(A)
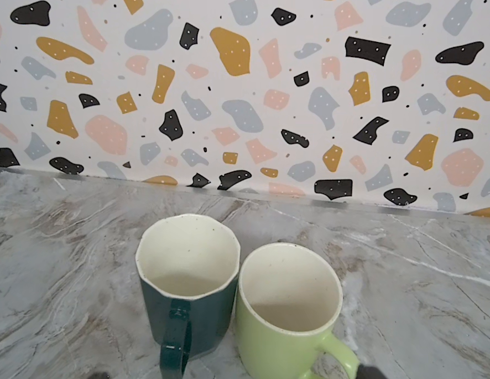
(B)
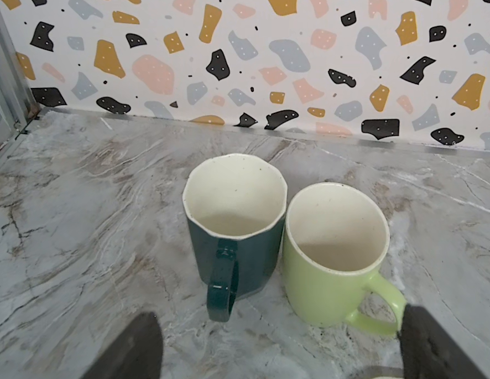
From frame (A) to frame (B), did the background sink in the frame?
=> no
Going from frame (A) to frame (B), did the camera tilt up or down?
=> down
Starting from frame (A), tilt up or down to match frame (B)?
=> down
